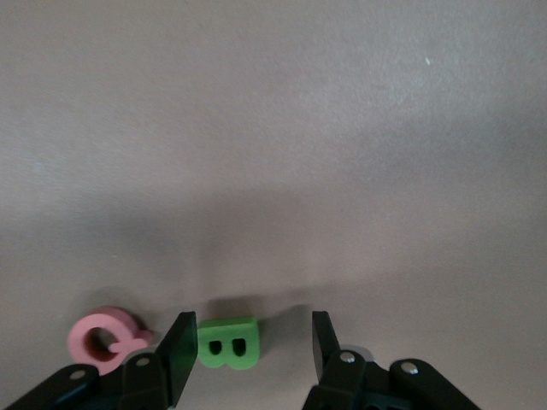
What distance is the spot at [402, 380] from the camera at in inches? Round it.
4 inches
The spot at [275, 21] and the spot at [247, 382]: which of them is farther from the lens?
the spot at [247, 382]
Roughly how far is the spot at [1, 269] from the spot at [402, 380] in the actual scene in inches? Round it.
7 inches
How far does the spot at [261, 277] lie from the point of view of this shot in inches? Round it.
7 inches
